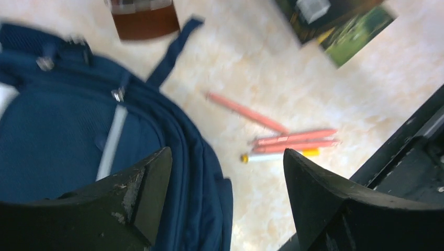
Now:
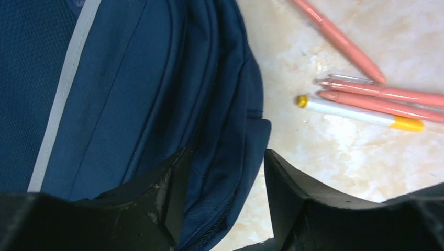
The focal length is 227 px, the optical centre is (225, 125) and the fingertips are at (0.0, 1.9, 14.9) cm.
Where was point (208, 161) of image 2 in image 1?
[199, 214]
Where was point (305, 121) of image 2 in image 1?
[251, 171]
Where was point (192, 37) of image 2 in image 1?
[171, 143]
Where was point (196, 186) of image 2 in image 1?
[196, 237]
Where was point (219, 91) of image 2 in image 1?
[194, 169]
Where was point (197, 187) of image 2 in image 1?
[196, 237]
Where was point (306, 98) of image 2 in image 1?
[246, 156]
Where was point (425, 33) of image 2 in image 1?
[296, 100]
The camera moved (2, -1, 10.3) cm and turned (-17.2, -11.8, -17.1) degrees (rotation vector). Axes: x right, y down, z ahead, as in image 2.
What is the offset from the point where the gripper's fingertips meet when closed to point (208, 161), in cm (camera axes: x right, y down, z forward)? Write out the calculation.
In image 1: (199, 214)
Lens distortion: small
Corrected for the turn = (199, 214) rotated by (17.2, 11.8, 17.1) degrees = (232, 138)
Disparity in x = 232 - 208 = 24 px
Pixels from centre = 232 - 225 = 7 px
Depth = (focal length * move right - pixels from centre * move ahead) / disparity = (227 * 2 - 7 * 10.3) / 24 = (454 - 72.1) / 24 = 381.9 / 24 = 15.9 cm
Right of the camera = (x - centre x) * depth / focal length = (208 - 225) * 15.9 / 227 = -1.2 cm
Down from the camera = (y - centre y) * depth / focal length = (161 - 125) * 15.9 / 227 = 2.5 cm
From the fingertips = (right, down, depth) - fingertips = (-1.2, 2.5, 15.9) - (0.0, 1.9, 14.9) = (-1.2, 0.6, 1.0) cm
Between the fingers? maybe
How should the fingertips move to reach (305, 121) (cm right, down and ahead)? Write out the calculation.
In image 1: (251, 171)
Lens distortion: small
Corrected for the turn = (251, 171) rotated by (17.2, 11.8, 17.1) degrees = (294, 116)
Disparity in x = 294 - 305 = -11 px
Pixels from centre = 294 - 225 = 69 px
Depth = (focal length * move right - pixels from centre * move ahead) / disparity = (227 * 2 - 69 * 10.3) / (-11) = (454 - 710.7) / (-11) = -256.7 / (-11) = 23.3 cm
Right of the camera = (x - centre x) * depth / focal length = (305 - 225) * 23.3 / 227 = 8.2 cm
Down from the camera = (y - centre y) * depth / focal length = (121 - 125) * 23.3 / 227 = -0.4 cm
From the fingertips = (right, down, depth) - fingertips = (8.2, -0.4, 23.3) - (0.0, 1.9, 14.9) = (8.2, -2.3, 8.4) cm
Between the fingers? no
